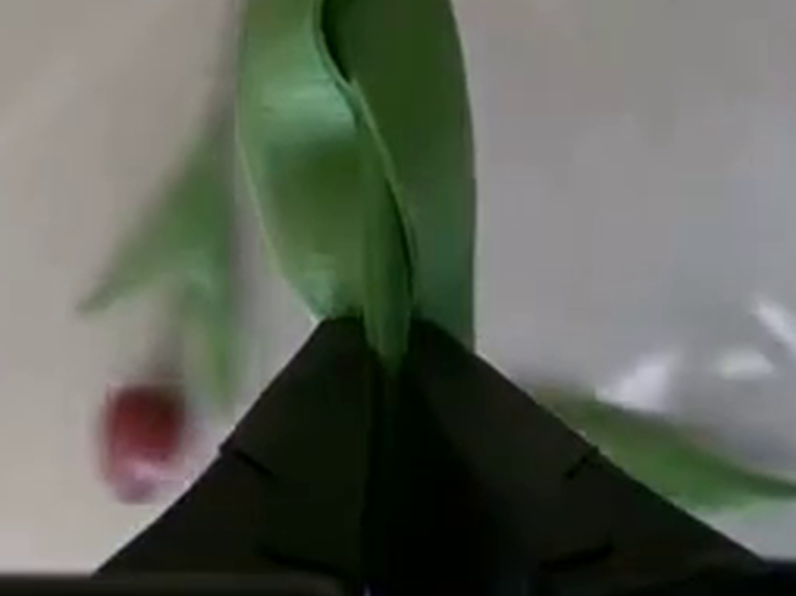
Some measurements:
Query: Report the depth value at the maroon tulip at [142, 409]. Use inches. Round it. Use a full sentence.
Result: The depth of the maroon tulip at [142, 409] is 16 in.
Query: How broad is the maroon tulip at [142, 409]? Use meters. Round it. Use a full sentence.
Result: Side to side, the width of the maroon tulip at [142, 409] is about 0.03 m.
